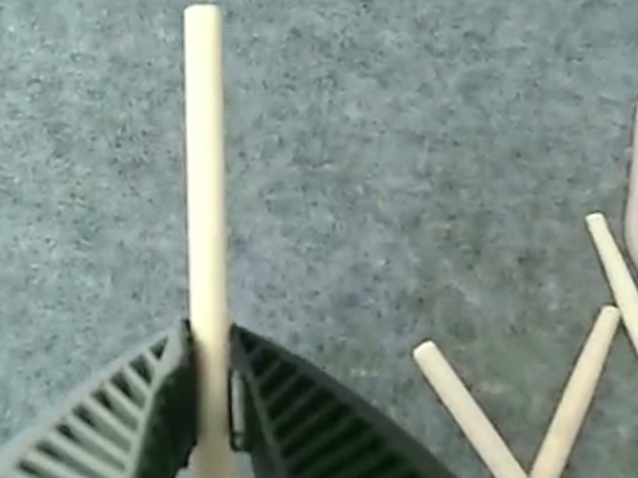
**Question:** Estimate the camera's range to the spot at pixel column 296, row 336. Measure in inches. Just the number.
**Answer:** 7.4

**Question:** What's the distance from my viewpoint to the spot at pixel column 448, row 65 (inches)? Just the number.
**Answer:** 9.0

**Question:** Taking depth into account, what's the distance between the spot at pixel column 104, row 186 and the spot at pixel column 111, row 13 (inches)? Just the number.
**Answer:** 2.2

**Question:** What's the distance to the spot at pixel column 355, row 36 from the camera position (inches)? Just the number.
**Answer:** 9.1

